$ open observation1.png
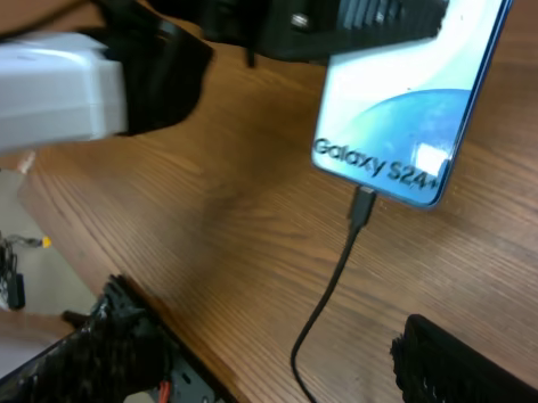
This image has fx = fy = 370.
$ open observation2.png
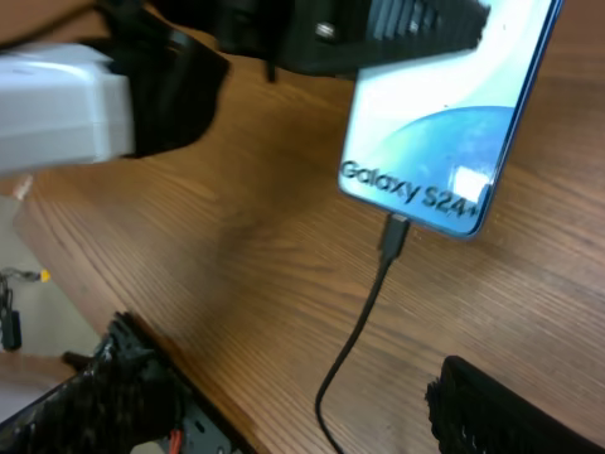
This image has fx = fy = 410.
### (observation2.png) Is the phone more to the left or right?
right

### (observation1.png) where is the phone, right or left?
right

